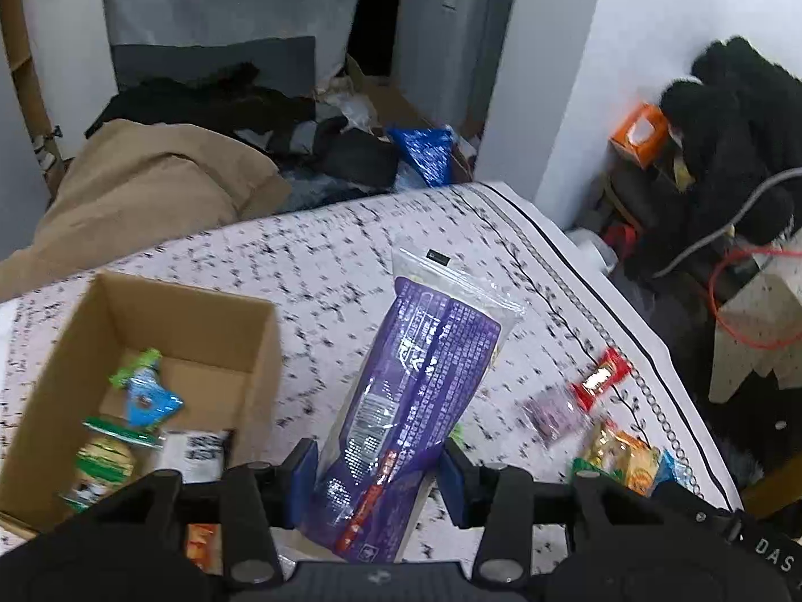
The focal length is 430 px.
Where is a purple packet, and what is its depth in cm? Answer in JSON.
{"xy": [410, 398], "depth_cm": 13.8}
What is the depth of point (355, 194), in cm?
120.7
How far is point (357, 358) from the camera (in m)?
0.377
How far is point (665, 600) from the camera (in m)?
0.044
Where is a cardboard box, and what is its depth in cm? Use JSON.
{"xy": [154, 319], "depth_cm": 31.0}
